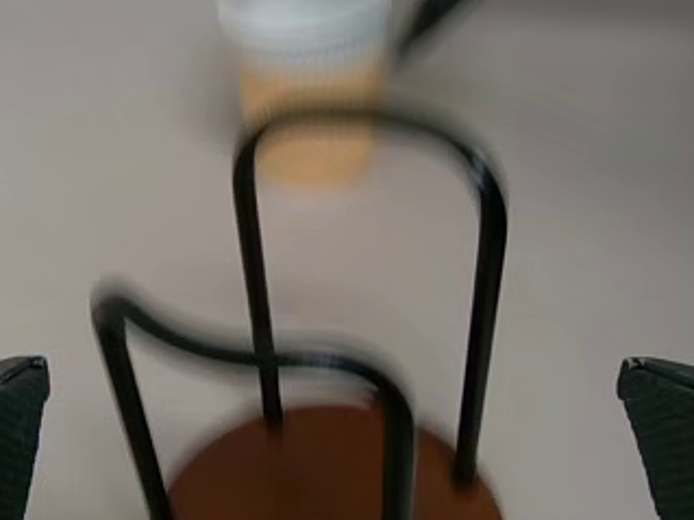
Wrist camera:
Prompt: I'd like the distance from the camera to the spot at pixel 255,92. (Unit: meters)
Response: 0.382

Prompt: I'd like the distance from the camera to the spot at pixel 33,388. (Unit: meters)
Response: 0.093

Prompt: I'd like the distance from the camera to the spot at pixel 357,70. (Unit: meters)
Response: 0.373

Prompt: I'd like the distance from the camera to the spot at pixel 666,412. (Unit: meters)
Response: 0.097

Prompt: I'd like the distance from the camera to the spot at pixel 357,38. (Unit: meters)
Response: 0.364

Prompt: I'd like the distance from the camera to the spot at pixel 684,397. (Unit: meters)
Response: 0.094

